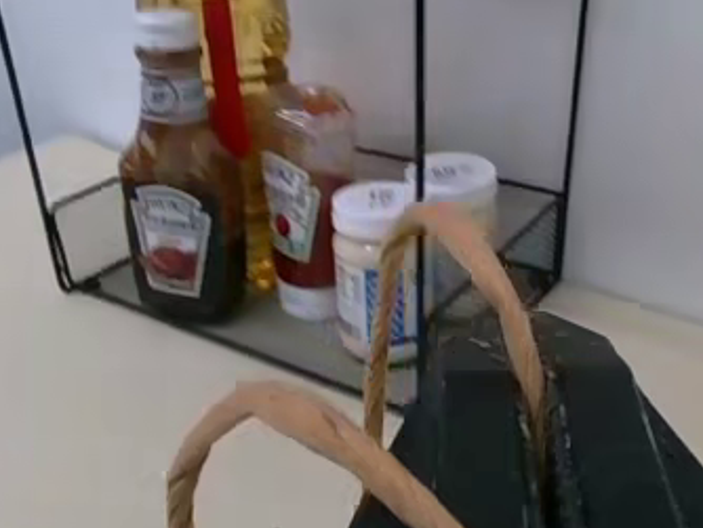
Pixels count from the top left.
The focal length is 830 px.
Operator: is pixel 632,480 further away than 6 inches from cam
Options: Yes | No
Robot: No
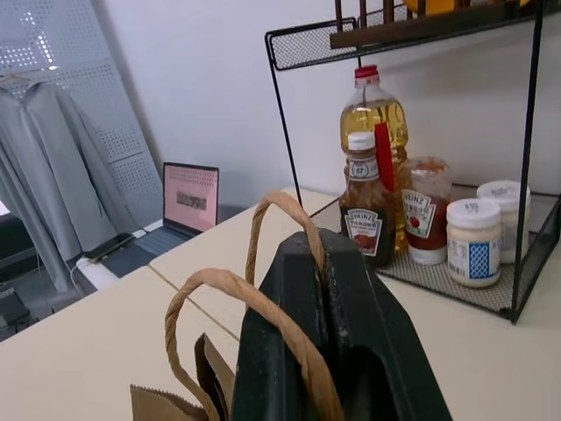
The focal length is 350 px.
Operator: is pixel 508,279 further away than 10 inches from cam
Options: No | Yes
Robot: Yes
